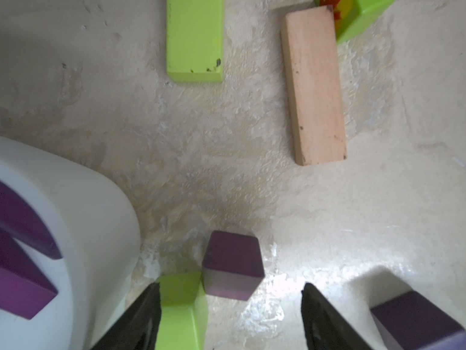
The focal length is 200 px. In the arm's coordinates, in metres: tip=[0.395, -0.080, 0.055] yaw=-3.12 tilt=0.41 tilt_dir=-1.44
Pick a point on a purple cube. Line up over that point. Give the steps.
Purple cube: pixel (232, 265)
Going straight down, the gripper lands at: (232, 288)
Offset right in the picture ≈ 0.000 m
Offset up in the picture ≈ 0.010 m
Picture right, in the arm's axes = (cos(yaw), sin(yaw)) = (cos(-3.12), sin(-3.12)) = (-1.000, -0.022)
Picture up, in the arm's axes = (-sin(yaw), cos(yaw)) = (0.022, -1.000)
Move = offset right · picture right + offset up · picture up = 0.000 · (-1.000, -0.022) + 0.010 · (0.022, -1.000) = (0.000, -0.010) m
Target = tip + move = (0.395, -0.080) + (0.000, -0.010) = (0.395, -0.090) m
Length of the move = √(0.000² + (-0.010)²) = 0.010 m
Lined up to begin with (within 0.02 m)? 0.010 < 0.02, so yes
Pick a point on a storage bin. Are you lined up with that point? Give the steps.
Storage bin: pixel (101, 201)
Going straight down, the gripper lands at: (232, 288)
Offset right in the picture ≈ -0.061 m
Offset up in the picture ≈ 0.039 m
Picture right, in the arm's axes = (cos(yaw), sin(yaw)) = (cos(-3.12), sin(-3.12)) = (-1.000, -0.022)
Picture up, in the arm's axes = (-sin(yaw), cos(yaw)) = (0.022, -1.000)
Move = offset right · picture right + offset up · picture up = -0.061 · (-1.000, -0.022) + 0.039 · (0.022, -1.000) = (0.062, -0.038) m
Target = tip + move = (0.395, -0.080) + (0.062, -0.038) = (0.457, -0.118) m
Length of the move = √(0.062² + (-0.038)²) = 0.073 m
Lined up (within 0.02 m)? 0.073 ≥ 0.02, so no
